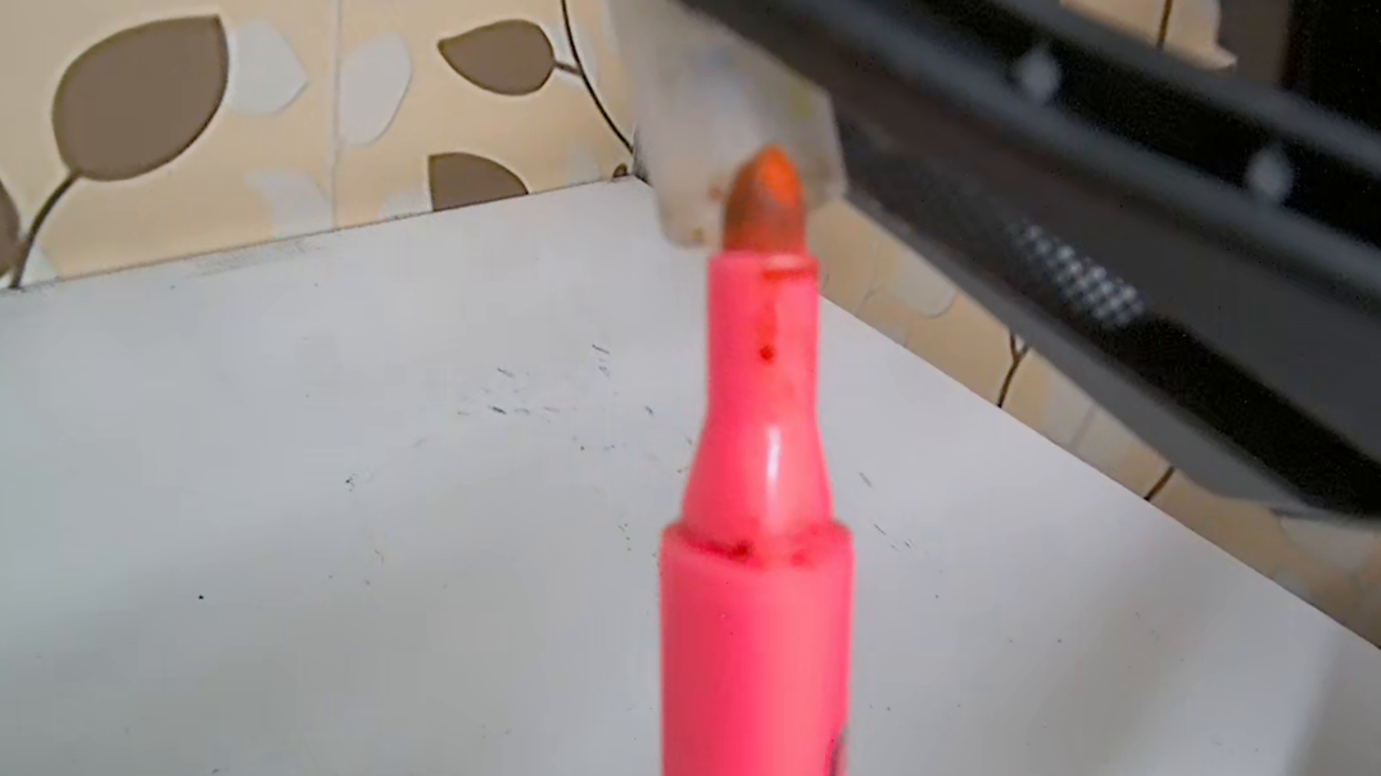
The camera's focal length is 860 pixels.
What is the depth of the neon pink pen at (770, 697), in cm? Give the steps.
Actual size ≈ 1.4 cm
Opposite edges: (662, 697), (847, 697)
Apparent size = 847 − 662 = 185 px
Depth = focal length × actual size ÷ apparent size = 860 × 1.4 ÷ 185 = 6.5 cm
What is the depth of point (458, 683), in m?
0.358
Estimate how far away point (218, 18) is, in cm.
51.1
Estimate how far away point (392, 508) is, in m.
0.421
